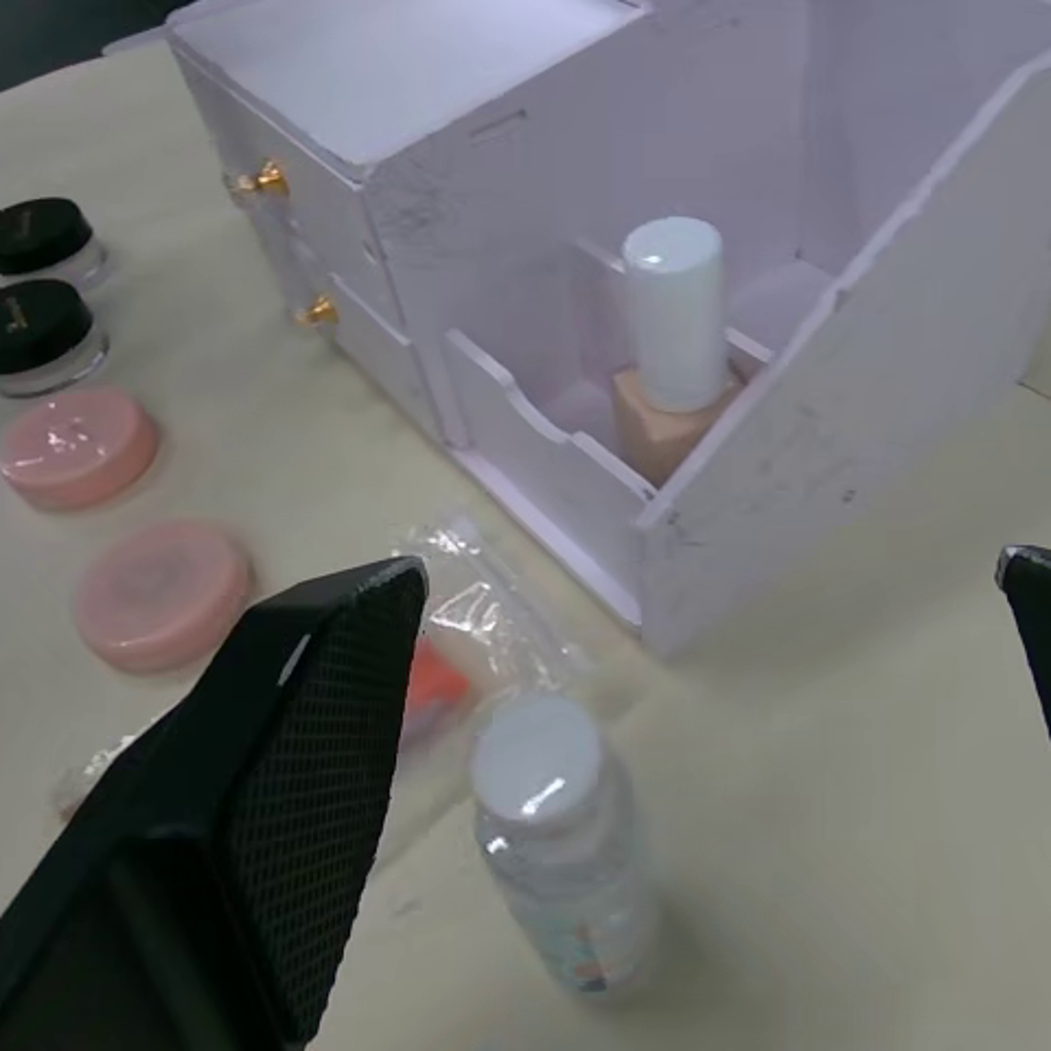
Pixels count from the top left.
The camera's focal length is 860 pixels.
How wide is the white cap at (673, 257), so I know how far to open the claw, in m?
0.023 meters
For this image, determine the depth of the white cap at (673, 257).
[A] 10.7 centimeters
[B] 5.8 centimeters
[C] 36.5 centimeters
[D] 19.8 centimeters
[D] 19.8 centimeters
